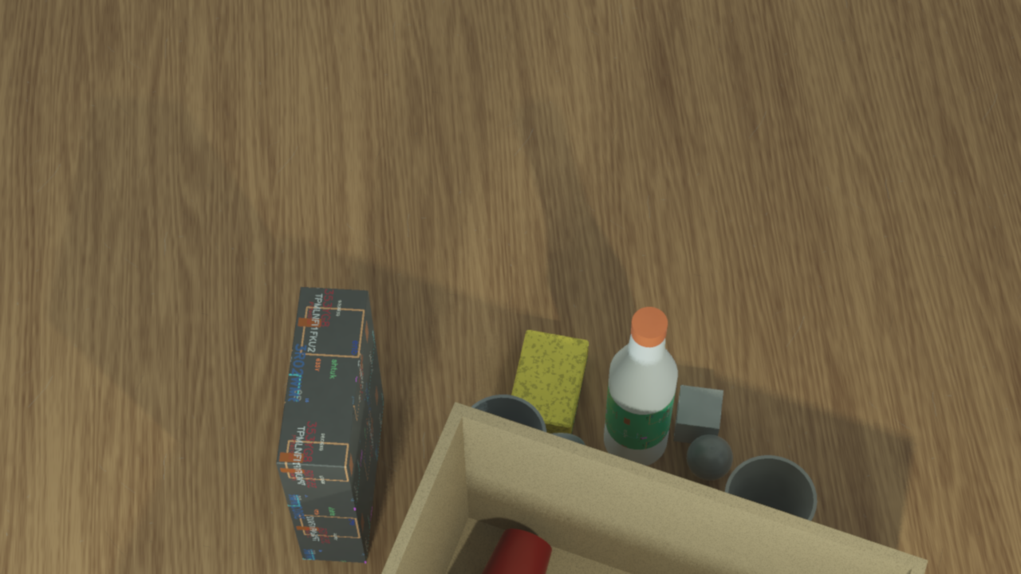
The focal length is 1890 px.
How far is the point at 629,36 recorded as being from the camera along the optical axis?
6.609ft

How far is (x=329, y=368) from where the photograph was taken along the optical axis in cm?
158.0

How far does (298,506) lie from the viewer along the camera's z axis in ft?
5.301

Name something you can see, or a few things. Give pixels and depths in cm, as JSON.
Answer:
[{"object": "bottle", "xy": [641, 391], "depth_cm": 164.0}, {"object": "ball", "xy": [709, 458], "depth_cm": 172.9}]

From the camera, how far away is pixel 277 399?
180.6 cm

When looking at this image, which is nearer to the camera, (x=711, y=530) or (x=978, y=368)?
(x=711, y=530)

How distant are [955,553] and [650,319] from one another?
0.388 metres

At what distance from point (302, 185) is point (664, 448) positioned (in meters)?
0.465

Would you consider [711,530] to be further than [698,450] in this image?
No

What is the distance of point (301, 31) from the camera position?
2.020 metres

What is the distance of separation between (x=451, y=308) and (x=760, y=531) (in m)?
0.450

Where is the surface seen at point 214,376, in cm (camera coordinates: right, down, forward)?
(-28.4, 8.6, 181.8)

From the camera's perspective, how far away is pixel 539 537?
1675mm

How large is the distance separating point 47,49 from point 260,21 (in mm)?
227

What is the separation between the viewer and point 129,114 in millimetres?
1969

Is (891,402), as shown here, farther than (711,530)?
Yes

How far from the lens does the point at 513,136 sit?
6.405 ft

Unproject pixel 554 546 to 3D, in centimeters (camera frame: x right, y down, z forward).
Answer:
(4.0, 23.7, 172.6)
